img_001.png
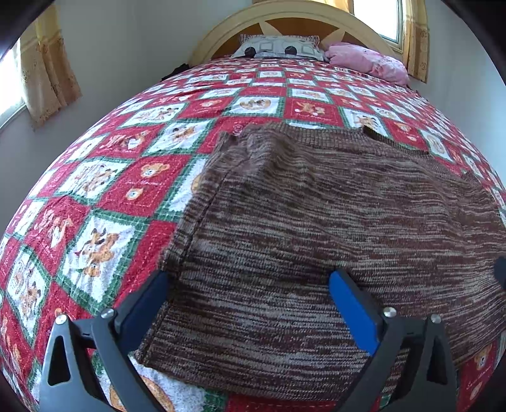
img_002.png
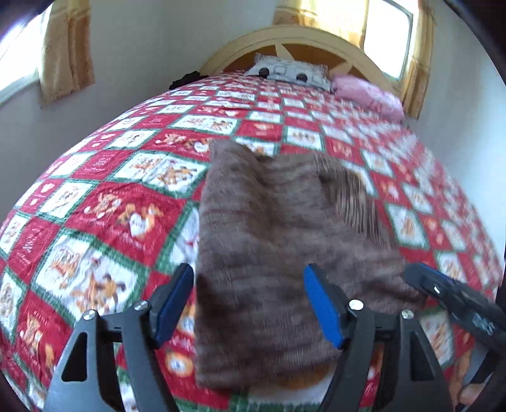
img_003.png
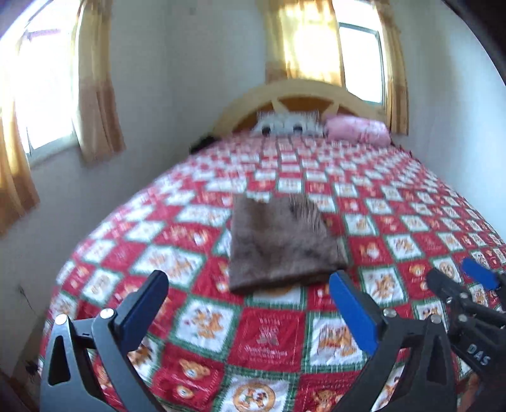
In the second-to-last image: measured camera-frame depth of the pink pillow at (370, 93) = 0.979 meters
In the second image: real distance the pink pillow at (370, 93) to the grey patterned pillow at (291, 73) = 0.598 meters
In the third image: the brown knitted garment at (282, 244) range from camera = 0.346 meters
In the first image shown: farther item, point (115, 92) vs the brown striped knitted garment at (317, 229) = point (115, 92)
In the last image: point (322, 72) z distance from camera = 1.393 meters
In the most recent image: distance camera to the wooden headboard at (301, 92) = 1.537 meters
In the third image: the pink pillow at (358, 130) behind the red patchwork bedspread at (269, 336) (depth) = 1.044 meters
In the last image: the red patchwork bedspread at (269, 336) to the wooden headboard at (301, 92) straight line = 1.938 meters
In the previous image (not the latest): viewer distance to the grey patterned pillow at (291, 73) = 1.094 meters
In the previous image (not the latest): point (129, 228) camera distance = 0.185 meters
